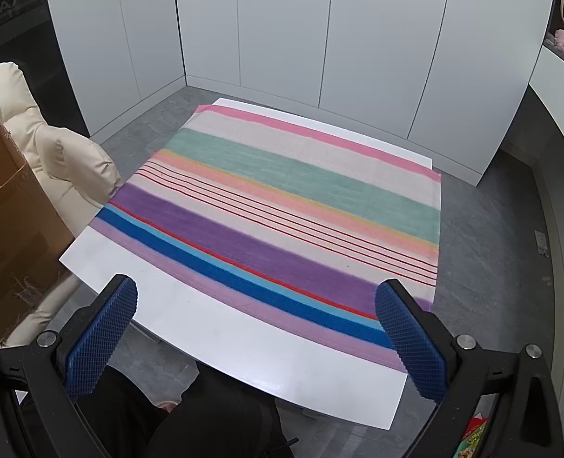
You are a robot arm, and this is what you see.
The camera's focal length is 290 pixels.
The striped cloth seen at (290, 220) appears at a camera distance of 451 millimetres.
The segment joining the white table seen at (216, 350) and the striped cloth seen at (290, 220) has a length of 226 millimetres.
The segment joining the point at (256, 75) and the point at (113, 261) has a length of 1298 millimetres.
In this image, the point at (408, 93) is behind the point at (256, 149) by roughly 513 millimetres.
The white table seen at (216, 350) lies at roughly 327 millimetres from the camera.
In this photo, of the point at (339, 110) and the point at (113, 261), the more distant one is the point at (339, 110).
